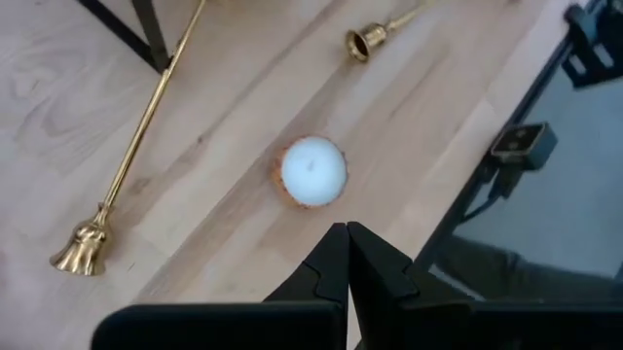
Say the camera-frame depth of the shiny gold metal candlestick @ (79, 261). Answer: about 8.0 inches
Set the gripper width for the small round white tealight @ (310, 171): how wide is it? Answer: about 2.3 inches
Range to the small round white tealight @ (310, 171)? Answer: about 10.0 inches
